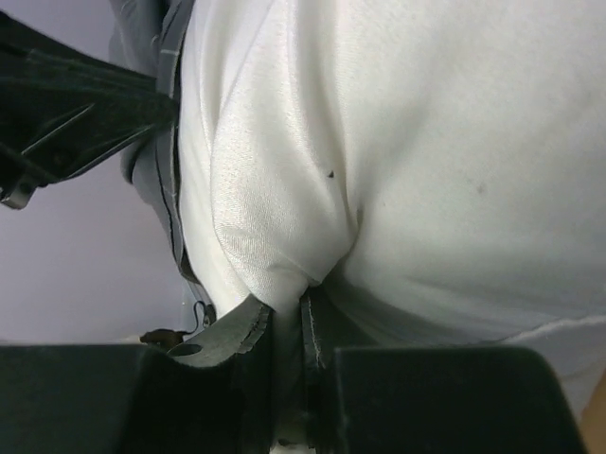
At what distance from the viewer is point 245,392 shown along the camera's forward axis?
0.220 feet

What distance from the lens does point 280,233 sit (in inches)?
4.36

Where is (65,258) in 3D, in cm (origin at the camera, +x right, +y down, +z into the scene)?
(-48.6, 6.7, 74.8)

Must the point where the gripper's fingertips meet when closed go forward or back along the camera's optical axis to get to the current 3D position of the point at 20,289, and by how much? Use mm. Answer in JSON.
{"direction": "forward", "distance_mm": 581}

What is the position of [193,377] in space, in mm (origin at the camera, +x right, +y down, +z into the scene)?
(-13, 18, 44)

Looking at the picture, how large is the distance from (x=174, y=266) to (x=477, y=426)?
90.9 centimetres

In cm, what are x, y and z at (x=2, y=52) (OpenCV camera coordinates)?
(-13.0, -7.4, 15.9)

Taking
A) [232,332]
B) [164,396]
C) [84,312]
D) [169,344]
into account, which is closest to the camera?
[164,396]

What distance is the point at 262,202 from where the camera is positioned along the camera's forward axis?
0.361 ft

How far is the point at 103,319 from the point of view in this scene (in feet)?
2.80

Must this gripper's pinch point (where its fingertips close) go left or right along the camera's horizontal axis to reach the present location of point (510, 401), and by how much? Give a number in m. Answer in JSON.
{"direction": "right", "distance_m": 0.022}

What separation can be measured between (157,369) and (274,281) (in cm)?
7.3

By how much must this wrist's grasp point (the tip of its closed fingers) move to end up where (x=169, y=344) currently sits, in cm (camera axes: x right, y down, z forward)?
(-20.6, 16.5, 42.4)

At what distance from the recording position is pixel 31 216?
0.68 meters

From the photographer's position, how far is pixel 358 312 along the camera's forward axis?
0.410 feet

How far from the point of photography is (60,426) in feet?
0.10

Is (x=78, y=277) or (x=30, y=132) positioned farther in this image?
(x=78, y=277)

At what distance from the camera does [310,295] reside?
0.11 m

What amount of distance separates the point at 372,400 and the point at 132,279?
908 millimetres

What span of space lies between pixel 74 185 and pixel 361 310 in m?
0.73

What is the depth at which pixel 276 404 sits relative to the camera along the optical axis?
0.10 m

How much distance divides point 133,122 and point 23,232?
2.202 ft

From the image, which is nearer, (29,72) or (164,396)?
(164,396)

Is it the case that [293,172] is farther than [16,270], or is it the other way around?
[16,270]

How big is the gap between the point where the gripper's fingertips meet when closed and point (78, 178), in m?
0.69

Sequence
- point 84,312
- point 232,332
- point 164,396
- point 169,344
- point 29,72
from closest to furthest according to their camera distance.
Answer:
point 164,396 < point 232,332 < point 29,72 < point 169,344 < point 84,312

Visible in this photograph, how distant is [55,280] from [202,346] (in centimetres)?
84.7
